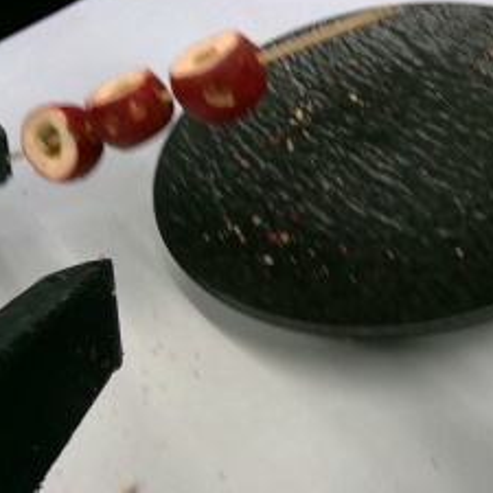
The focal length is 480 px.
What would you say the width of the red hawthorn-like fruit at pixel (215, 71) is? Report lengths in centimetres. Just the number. 3.0
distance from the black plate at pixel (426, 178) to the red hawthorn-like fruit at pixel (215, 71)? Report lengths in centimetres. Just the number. 10.1
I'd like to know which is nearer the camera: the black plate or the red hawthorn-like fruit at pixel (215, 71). red hawthorn-like fruit
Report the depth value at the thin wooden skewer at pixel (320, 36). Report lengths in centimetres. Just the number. 26.6
